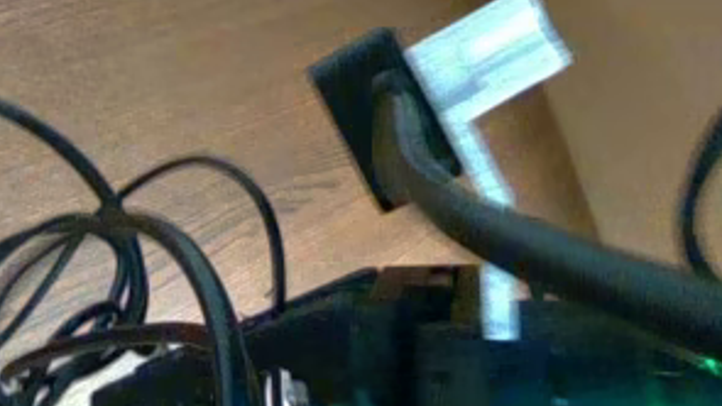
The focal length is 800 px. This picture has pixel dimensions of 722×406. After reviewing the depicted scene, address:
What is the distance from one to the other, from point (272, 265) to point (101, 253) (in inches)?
5.20

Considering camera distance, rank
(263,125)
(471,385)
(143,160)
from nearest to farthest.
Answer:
1. (471,385)
2. (143,160)
3. (263,125)

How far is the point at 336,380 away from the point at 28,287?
11.45 inches

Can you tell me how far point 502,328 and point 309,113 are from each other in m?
0.442

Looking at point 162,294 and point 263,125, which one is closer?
point 162,294

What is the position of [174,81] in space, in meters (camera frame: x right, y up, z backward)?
(-0.124, 0.080, -0.519)

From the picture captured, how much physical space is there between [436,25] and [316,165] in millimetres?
239

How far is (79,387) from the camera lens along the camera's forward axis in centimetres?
41.9

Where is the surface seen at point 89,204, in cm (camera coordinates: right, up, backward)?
(-16.0, 0.0, -45.0)

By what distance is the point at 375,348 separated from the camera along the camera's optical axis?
0.586ft

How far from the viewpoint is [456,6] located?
0.804 metres

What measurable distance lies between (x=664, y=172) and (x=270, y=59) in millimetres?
458

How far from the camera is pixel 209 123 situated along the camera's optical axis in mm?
533

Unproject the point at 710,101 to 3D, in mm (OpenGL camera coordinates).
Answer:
(323, 94, -793)

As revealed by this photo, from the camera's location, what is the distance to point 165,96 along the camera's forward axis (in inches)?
20.06

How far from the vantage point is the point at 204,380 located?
19.8cm

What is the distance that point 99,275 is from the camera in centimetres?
44.4

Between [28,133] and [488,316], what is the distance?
0.333 metres

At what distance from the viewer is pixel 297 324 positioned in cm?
18.3

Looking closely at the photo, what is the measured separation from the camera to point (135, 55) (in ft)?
1.640

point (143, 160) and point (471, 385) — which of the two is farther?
point (143, 160)

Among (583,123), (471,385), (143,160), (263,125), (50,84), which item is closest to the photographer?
(471,385)
